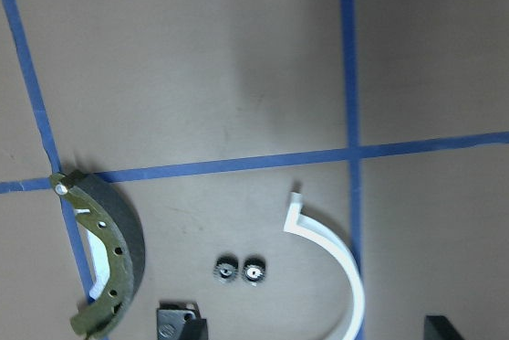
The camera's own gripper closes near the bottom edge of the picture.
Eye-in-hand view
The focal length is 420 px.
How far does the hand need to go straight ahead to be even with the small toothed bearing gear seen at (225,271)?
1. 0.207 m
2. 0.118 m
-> 1. 0.207 m
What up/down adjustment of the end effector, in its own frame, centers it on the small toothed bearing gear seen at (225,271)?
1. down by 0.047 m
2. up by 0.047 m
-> 1. down by 0.047 m
